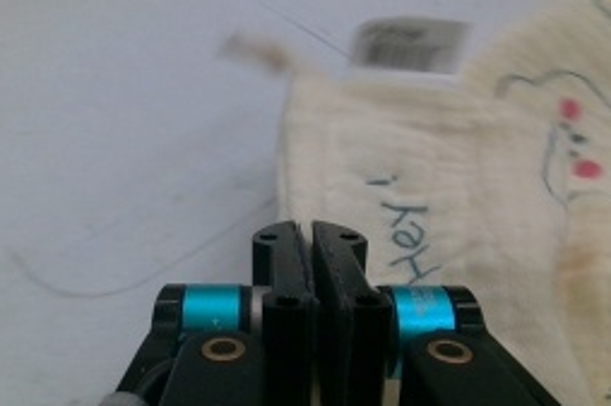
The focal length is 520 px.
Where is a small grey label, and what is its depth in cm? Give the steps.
Pixel: (410, 39)
Edges: (355, 40), (460, 47)
Apparent size = √((460 − 355)² + (47 − 40)²) = 105 px
True size ≈ 4.2 cm
Depth = focal length × true size / apparent size = 520 × 4.2 / 105 = 20.8 cm
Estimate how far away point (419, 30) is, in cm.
21.8
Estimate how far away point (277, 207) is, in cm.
16.2
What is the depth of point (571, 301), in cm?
12.8
